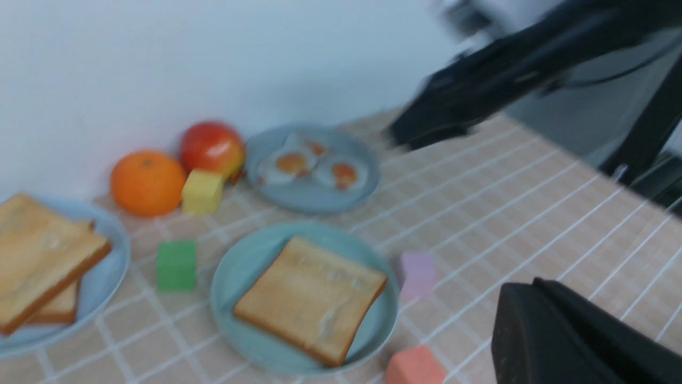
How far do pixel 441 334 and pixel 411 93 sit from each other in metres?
0.493

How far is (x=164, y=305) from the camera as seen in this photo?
18.26 inches

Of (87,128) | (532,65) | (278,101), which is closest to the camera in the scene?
(532,65)

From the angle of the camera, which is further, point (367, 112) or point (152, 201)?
point (367, 112)

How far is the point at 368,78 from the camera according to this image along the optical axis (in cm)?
76.2

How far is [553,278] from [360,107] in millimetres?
392

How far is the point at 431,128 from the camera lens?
462 mm

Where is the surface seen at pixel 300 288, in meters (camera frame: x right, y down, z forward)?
(-0.044, 0.090, 0.480)

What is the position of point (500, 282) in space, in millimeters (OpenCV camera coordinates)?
(183, 100, 567)

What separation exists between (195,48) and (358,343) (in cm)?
36.6

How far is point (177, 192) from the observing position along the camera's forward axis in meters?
0.543

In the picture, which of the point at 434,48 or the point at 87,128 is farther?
the point at 434,48

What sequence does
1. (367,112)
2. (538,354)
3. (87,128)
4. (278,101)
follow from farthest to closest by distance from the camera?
1. (367,112)
2. (278,101)
3. (87,128)
4. (538,354)

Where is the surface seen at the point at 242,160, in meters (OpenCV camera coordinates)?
(-0.125, -0.046, 0.594)

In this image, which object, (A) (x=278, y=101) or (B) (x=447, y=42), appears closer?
(A) (x=278, y=101)

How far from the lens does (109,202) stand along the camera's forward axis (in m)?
0.558

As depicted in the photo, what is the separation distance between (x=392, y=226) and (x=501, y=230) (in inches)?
5.98

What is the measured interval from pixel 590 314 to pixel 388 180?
0.592 meters

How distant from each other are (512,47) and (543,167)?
41.0 centimetres

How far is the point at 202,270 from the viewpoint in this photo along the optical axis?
0.504 m

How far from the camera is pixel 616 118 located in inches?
68.07

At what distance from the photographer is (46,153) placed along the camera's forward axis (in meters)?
0.501

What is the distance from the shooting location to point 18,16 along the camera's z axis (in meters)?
0.416
